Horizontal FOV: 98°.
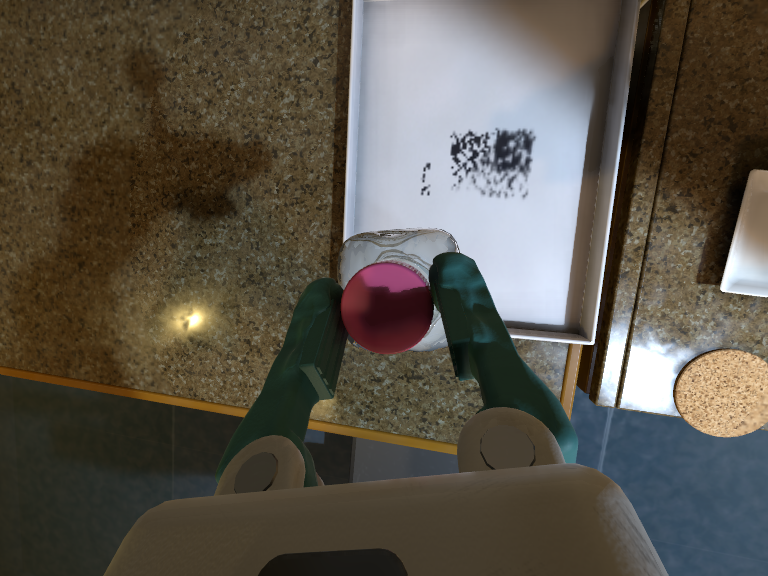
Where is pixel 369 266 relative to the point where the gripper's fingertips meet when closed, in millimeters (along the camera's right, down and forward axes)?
(-7, -9, -16)

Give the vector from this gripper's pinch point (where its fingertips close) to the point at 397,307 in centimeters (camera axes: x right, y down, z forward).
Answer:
(0.2, 0.5, -1.6)

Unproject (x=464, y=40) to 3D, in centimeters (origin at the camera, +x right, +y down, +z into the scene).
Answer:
(8.1, -25.0, 33.3)

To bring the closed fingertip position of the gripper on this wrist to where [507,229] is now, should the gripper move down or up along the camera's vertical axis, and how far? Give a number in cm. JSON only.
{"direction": "up", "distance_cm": 6.3}

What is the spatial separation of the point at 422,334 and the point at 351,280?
0.095ft

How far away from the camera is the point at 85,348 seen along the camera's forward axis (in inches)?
17.84

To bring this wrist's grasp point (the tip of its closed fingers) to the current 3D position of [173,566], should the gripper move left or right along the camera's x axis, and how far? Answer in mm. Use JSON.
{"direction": "left", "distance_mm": 30}

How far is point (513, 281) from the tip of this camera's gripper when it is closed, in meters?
0.266

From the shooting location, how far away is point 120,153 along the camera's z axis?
1.353 ft

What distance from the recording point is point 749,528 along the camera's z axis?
3.451 ft

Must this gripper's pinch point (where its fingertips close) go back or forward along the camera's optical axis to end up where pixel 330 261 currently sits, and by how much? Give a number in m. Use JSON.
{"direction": "forward", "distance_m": 0.262}

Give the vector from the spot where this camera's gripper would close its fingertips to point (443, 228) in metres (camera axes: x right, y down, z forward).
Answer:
(0.062, -0.066, 0.234)

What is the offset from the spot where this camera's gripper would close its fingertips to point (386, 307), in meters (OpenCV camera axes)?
(-0.001, 0.005, -0.016)

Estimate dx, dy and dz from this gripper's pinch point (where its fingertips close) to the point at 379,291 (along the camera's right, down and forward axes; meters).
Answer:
(-0.004, 0.000, -0.016)

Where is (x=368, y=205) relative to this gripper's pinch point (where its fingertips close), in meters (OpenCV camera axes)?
(-0.019, -0.093, 0.244)

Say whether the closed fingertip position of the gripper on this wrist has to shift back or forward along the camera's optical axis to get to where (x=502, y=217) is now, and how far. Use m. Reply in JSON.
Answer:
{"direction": "forward", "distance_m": 0.223}

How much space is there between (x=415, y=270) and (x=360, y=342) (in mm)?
30

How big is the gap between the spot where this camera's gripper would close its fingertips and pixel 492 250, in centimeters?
25.8

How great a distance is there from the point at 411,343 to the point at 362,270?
0.094ft

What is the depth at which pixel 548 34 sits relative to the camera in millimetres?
321
